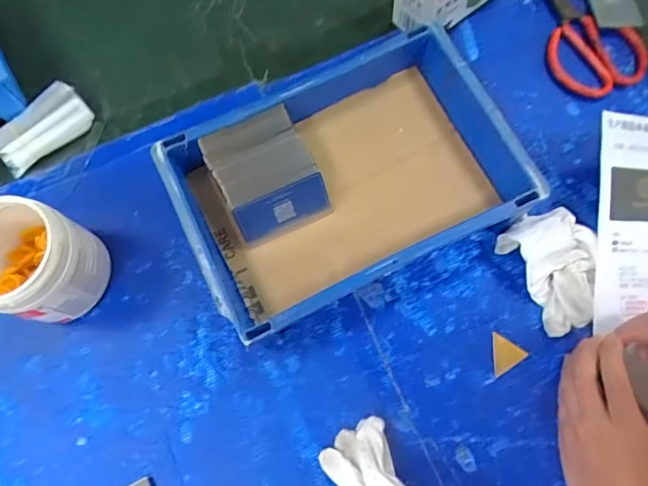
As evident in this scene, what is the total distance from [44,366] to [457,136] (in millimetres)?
463

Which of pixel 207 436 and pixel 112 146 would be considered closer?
pixel 207 436

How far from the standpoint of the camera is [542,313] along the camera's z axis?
1.568 feet

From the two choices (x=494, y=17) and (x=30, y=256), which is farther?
(x=494, y=17)

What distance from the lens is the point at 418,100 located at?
52.5 cm

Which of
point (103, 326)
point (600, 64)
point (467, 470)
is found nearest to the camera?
point (467, 470)

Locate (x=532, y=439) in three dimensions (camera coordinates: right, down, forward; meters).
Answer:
(0.187, 0.175, 0.450)

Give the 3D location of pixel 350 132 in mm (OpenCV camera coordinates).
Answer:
(27, -113, 515)

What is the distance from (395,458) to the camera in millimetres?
451

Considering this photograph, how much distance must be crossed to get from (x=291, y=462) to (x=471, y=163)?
0.334 m

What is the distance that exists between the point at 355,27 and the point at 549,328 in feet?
1.292

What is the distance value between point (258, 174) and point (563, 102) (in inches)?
13.25

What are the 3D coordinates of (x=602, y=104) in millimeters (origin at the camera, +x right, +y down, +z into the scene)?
(296, -148, 537)

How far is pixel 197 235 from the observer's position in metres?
0.448

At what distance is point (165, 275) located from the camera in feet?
1.674

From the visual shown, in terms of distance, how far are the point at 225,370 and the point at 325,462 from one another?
124 mm

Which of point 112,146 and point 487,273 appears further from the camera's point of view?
point 112,146

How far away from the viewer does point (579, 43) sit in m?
0.553

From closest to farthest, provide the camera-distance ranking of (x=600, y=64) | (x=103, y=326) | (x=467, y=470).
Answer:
(x=467, y=470) < (x=103, y=326) < (x=600, y=64)

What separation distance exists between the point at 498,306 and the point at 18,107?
52.7 centimetres

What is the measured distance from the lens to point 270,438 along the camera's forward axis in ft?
1.502

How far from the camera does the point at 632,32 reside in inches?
21.76

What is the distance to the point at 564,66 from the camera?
21.52 inches
